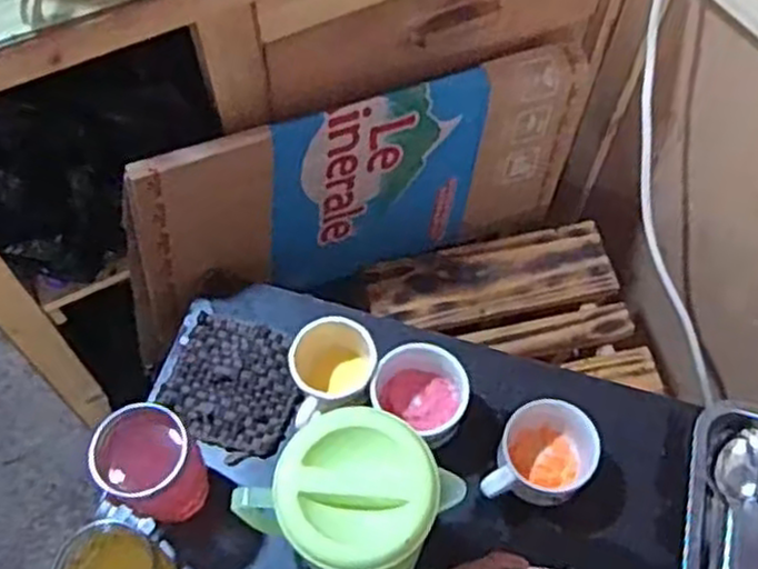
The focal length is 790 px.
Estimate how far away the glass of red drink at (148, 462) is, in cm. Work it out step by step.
Edges: (87, 466), (206, 466)
True size ≈ 10.0 cm
Size in the image = 206 - 87 = 119 px
Distance = focal length × true size / size in the image = 790 × 10.0 / 119 = 66.4 cm
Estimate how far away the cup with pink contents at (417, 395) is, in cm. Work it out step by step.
Edges: (380, 359), (462, 418)
True size ≈ 9.4 cm
Size in the image = √((462 - 380)² + (418 - 359)²) = 101 px
Distance = focal length × true size / size in the image = 790 × 9.4 / 101 = 73.5 cm
